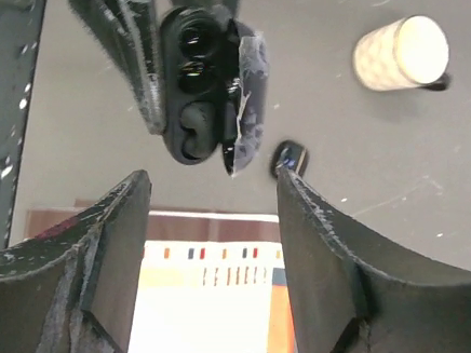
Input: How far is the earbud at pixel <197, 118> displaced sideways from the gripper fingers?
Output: 0.7 cm left
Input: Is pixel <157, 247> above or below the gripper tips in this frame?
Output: below
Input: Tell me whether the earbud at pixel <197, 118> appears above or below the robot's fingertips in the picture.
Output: above
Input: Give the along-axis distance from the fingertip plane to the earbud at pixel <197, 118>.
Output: 2.9 cm
